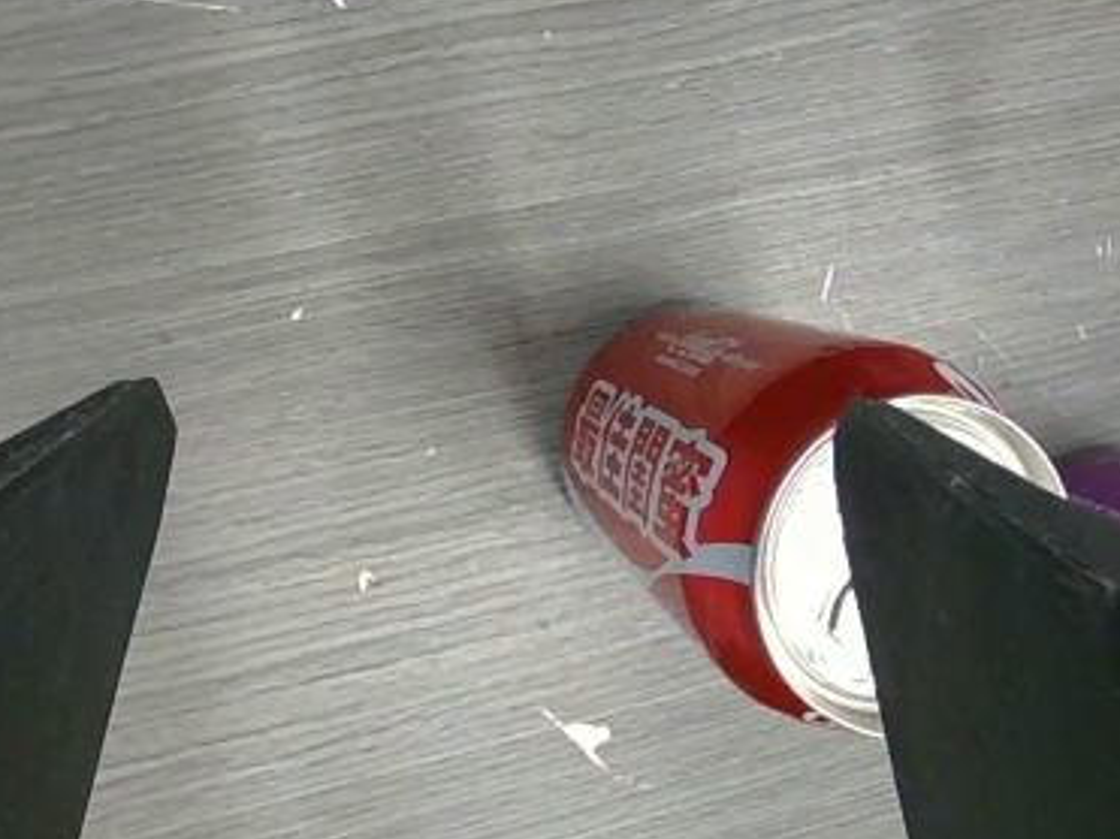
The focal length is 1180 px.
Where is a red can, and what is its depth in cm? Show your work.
Location: (683, 448)
Endpoints: (680, 621), (892, 343)
Size in pixels = √((892 − 680)² + (621 − 343)²) = 350 px
Actual size ≈ 5.7 cm
Distance from the camera = focal length × actual size ÷ size in pixels = 1180 × 5.7 ÷ 350 = 19.2 cm
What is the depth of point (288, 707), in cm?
27.9
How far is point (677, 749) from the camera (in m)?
0.297
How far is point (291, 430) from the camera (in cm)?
27.6
